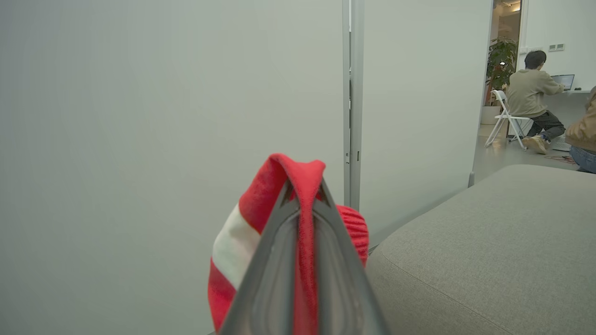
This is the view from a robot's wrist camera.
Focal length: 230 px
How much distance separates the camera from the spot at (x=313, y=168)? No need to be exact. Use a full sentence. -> From the viewpoint of this photo, the spot at (x=313, y=168) is 9cm away.
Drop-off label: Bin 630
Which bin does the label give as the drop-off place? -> Bin 630
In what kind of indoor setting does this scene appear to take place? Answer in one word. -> Office
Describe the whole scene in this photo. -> A gripper holds a bunched red and white cloth in front of pale wall panels, with a grey padded surface on the right. In the background, a person sits at a white counter with a laptop near a white folding chair and a plant. Another person is partly visible at the right edge.
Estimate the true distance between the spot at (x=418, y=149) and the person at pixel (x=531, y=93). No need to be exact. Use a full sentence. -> Going straight from the spot at (x=418, y=149) to the person at pixel (x=531, y=93) covers 271cm.
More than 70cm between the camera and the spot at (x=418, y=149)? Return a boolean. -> true
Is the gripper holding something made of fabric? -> Yes, it is.
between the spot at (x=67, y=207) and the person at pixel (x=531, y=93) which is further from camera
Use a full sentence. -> Between the spot at (x=67, y=207) and the person at pixel (x=531, y=93), the more distant from the lens is the person at pixel (x=531, y=93).
